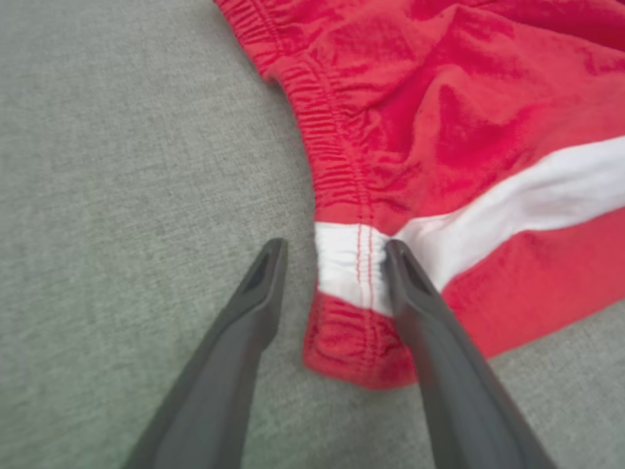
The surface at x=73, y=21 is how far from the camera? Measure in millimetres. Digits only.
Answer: 166
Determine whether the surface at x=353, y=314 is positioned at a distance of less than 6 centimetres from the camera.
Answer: No
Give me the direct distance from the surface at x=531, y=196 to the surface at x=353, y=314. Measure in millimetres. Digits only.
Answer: 70
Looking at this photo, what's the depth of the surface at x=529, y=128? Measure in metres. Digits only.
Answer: 0.116
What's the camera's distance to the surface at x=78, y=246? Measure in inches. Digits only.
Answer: 4.3
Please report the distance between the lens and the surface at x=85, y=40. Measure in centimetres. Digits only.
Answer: 15.7
